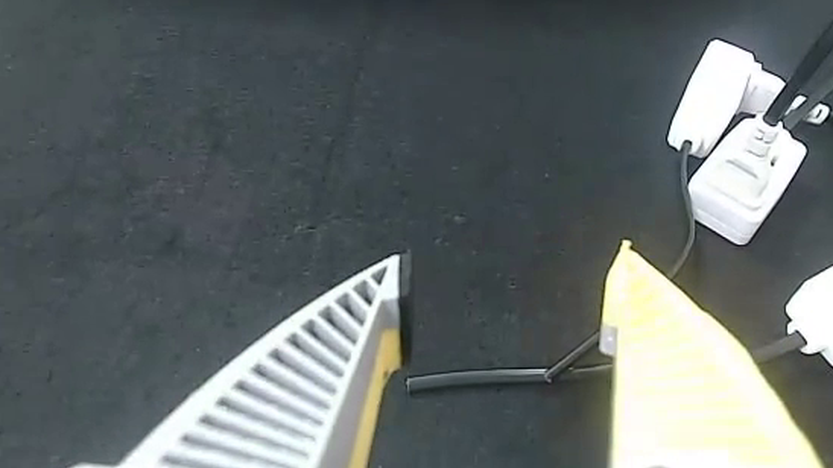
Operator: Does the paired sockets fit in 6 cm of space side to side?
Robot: Yes
